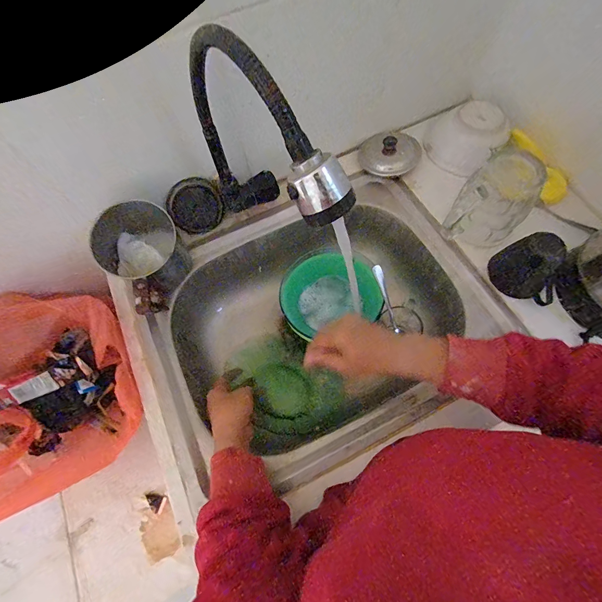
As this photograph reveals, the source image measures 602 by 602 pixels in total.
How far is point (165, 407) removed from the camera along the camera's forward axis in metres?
0.445

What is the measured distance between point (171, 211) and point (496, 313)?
0.506 metres

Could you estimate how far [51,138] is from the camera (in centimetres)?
74.0

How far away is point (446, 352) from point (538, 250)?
0.734 ft

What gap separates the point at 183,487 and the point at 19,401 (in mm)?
238

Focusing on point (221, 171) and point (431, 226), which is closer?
point (221, 171)

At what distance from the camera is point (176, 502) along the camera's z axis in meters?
0.402

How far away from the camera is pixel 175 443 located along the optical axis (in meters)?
0.426

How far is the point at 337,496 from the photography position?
1.149 feet

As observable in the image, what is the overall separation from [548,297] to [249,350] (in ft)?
1.482

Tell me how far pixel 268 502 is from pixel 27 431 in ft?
1.082

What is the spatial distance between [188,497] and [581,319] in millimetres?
561

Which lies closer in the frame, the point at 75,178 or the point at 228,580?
the point at 228,580

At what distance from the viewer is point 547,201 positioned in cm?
56.1

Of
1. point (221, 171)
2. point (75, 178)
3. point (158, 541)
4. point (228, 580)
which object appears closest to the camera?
point (228, 580)

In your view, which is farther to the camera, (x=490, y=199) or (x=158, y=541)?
(x=158, y=541)

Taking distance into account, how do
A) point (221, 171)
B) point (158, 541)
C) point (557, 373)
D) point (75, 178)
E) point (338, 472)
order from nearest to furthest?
point (557, 373) → point (338, 472) → point (221, 171) → point (158, 541) → point (75, 178)

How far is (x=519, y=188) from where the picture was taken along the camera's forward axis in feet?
1.463

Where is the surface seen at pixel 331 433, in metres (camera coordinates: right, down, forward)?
(0.040, 0.172, 0.429)

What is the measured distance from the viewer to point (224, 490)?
0.332m

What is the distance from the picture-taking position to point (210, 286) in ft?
1.846

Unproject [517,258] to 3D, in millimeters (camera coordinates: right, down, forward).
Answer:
(303, -59, 462)

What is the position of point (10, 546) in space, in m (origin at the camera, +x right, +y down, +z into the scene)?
(-0.444, 0.376, 0.505)
